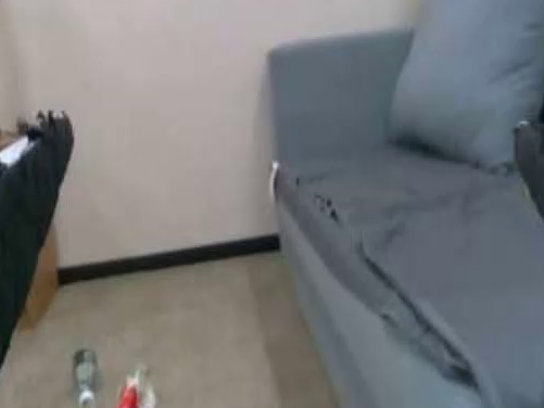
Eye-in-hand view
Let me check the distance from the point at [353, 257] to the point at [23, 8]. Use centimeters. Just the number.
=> 151.8
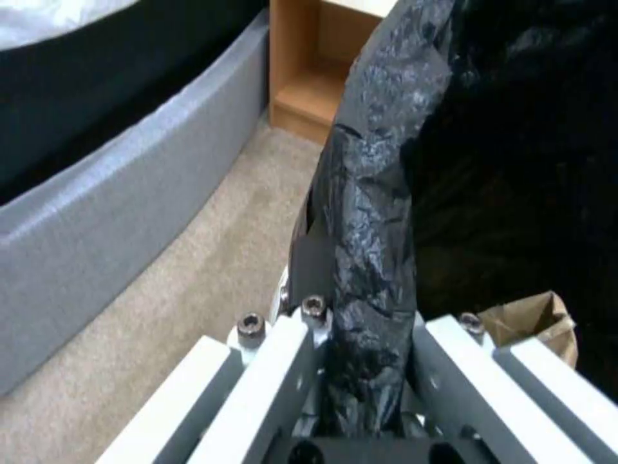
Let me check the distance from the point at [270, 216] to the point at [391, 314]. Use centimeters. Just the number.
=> 61.6
